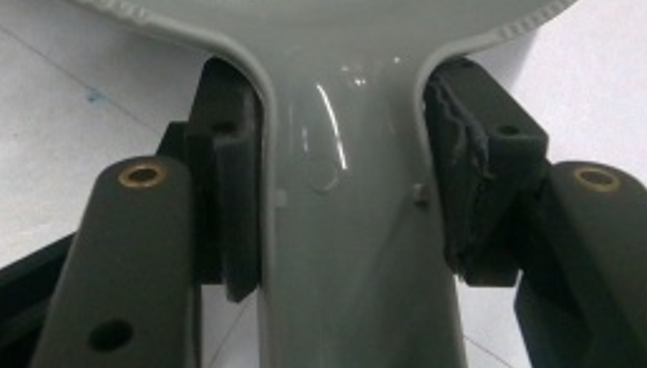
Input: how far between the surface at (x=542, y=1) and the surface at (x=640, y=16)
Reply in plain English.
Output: The direct distance between the surface at (x=542, y=1) and the surface at (x=640, y=16) works out to 7.5 cm.
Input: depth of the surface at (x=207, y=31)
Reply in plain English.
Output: The estimated depth of the surface at (x=207, y=31) from the camera is 9.0 cm.
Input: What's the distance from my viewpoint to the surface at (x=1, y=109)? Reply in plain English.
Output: The surface at (x=1, y=109) sits 10.4 cm from the camera.
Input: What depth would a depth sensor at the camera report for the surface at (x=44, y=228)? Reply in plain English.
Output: From where the picture was taken, the surface at (x=44, y=228) is about 10.5 cm away.
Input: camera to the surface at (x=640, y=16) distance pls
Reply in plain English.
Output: The distance between the lens and the surface at (x=640, y=16) is 16.1 cm.
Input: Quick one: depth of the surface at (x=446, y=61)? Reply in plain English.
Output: The camera is separated from the surface at (x=446, y=61) by 10.1 cm.
